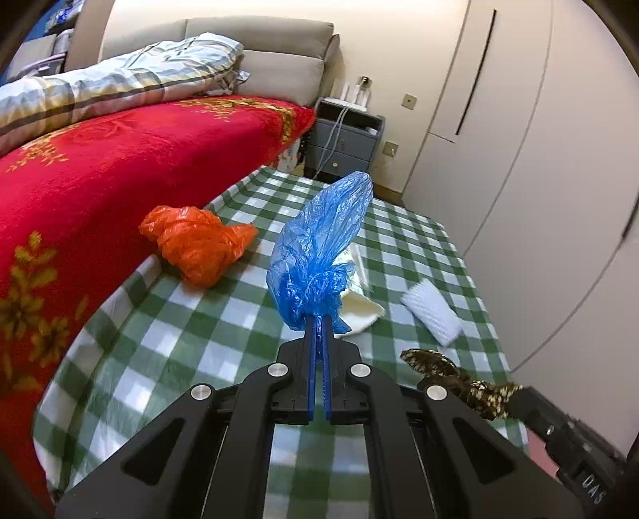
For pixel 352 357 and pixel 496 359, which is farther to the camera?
pixel 496 359

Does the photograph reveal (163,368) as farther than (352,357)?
Yes

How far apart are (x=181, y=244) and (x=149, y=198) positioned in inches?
3.05

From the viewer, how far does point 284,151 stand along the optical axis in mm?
765

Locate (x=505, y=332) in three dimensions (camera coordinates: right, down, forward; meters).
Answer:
(0.455, 0.178, 0.463)

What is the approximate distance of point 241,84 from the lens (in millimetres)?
923

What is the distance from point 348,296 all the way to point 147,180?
24.4 centimetres

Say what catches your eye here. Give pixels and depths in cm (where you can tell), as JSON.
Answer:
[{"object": "green checked cloth", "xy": [167, 319], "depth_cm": 19.5}, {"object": "blue plastic bag", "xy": [319, 255], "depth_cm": 12.7}, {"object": "red blanket", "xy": [100, 179]}, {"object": "orange plastic bag", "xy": [199, 243], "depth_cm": 20.3}]

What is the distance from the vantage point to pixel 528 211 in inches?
18.08

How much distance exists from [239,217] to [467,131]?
100.3 centimetres

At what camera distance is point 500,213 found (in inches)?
22.95

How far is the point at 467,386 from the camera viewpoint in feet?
0.495

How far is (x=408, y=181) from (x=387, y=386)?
1.616m

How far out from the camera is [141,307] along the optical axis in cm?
19.2

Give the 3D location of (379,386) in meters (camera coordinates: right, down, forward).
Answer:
(0.019, 0.040, 0.069)

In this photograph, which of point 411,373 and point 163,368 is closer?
point 163,368

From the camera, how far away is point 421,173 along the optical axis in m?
1.280

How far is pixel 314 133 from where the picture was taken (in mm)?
1056
